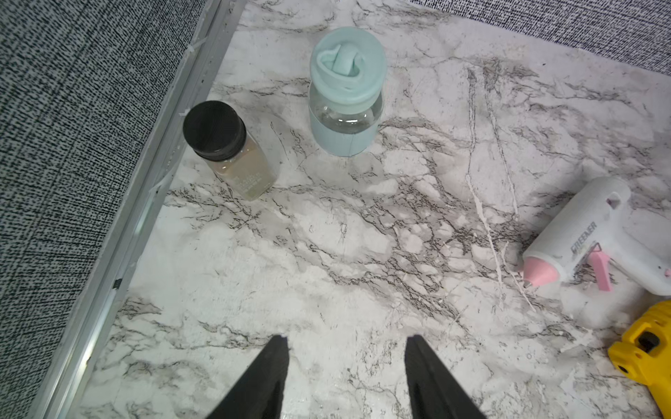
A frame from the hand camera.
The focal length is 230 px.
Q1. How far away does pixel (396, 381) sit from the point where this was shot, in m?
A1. about 0.242 metres

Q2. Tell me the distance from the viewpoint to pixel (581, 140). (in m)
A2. about 0.313 metres

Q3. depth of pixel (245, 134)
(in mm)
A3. about 184 millimetres

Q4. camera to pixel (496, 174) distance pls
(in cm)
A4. about 29.5 centimetres

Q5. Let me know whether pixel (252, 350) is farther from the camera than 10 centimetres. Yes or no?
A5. yes

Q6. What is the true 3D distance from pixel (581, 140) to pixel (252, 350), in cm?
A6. about 47.4 centimetres

